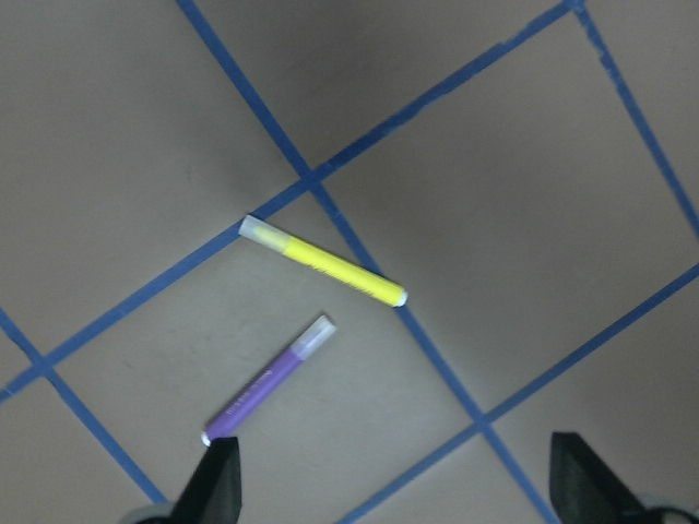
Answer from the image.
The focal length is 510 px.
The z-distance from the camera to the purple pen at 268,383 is 37.9cm.
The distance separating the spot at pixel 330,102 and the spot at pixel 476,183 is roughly 12.4cm.
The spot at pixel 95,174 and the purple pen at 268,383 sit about 19.3cm from each other.
